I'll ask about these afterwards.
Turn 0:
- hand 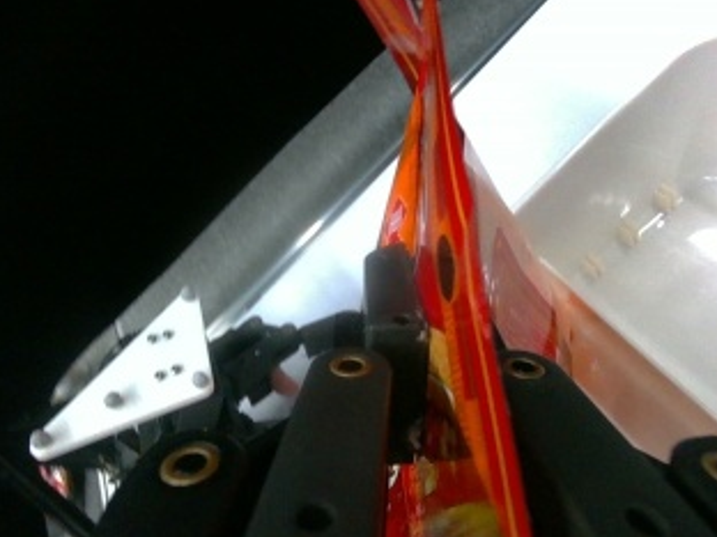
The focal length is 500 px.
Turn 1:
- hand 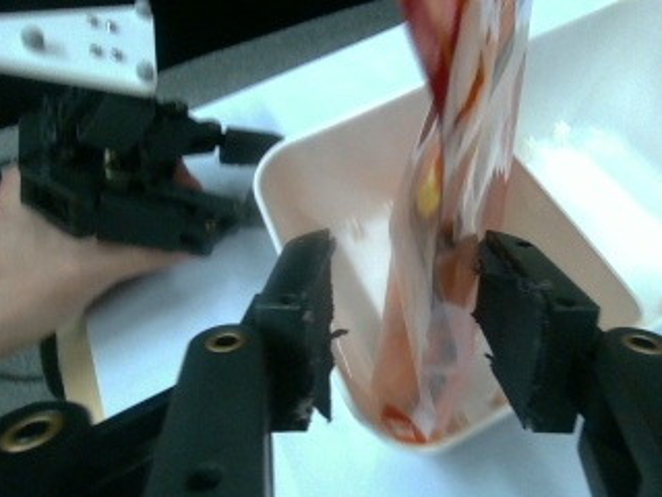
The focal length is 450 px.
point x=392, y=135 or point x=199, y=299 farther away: point x=199, y=299
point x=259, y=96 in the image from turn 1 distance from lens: 1.2 feet
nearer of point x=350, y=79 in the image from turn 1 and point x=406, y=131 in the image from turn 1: point x=406, y=131 in the image from turn 1
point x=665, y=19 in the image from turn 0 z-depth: 1.0 feet
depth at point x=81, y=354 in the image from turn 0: 4.5 feet
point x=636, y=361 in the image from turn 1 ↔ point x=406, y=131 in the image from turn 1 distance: 0.6 feet
